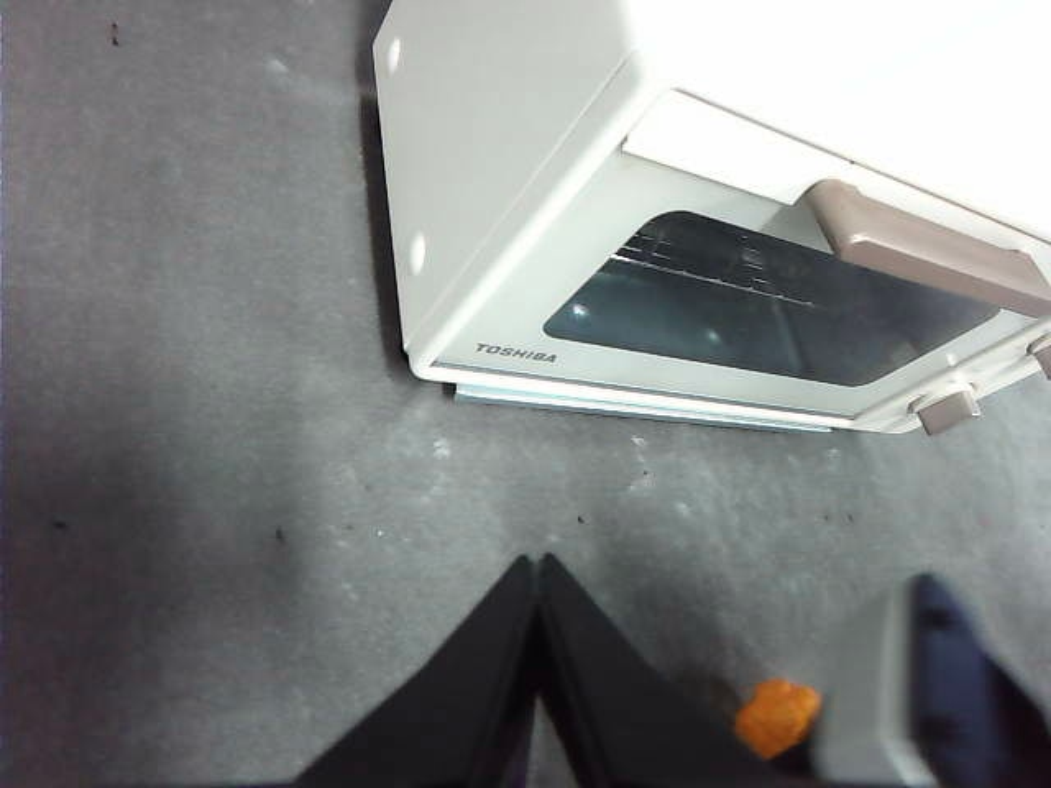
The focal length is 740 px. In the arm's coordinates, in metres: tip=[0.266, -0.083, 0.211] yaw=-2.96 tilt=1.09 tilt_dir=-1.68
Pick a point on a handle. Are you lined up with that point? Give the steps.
Handle: pixel (871, 233)
Where the gripper would land if lowered vertically: (276, 781)
Gap right in the image ≈ 0.118 m
Gap up in the image ≈ 0.140 m
Image right, in the arm's axes = (cos(yaw), sin(yaw)) = (cos(-2.96), sin(-2.96)) = (-0.984, -0.181)
Image up, in the arm's axes = (-sin(yaw), cos(yaw)) = (0.181, -0.984)
Move = gap right * image right + gap up * image up = 0.118 * (-0.984, -0.181) + 0.140 * (0.181, -0.984) = (-0.091, -0.159) m
Goal = tip + move = (0.266, -0.083) + (-0.091, -0.159) = (0.175, -0.242) m
Distance to move = sqrt((-0.091)^2 + (-0.159)^2) = 0.183 m
Lined up (within 0.02 m)? 0.183 >= 0.02, so no
